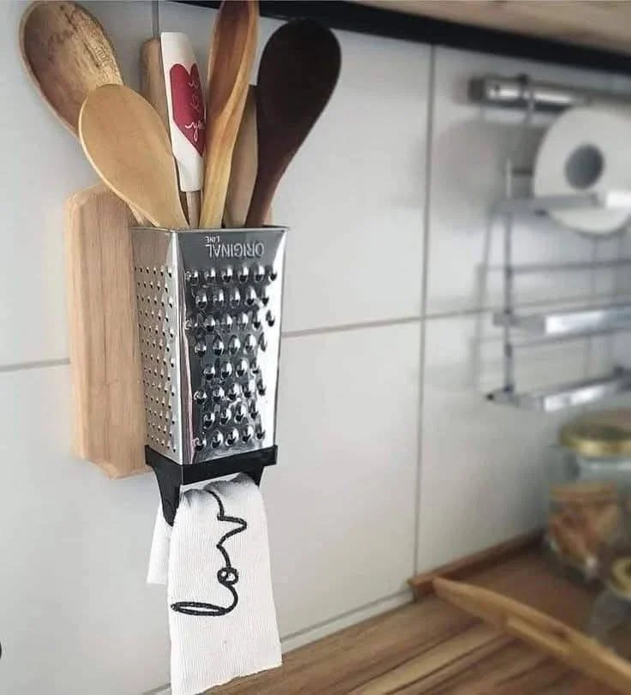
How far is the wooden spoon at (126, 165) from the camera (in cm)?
57.6
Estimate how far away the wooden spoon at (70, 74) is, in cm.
59.0
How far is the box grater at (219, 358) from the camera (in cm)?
61.5
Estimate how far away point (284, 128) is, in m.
0.630
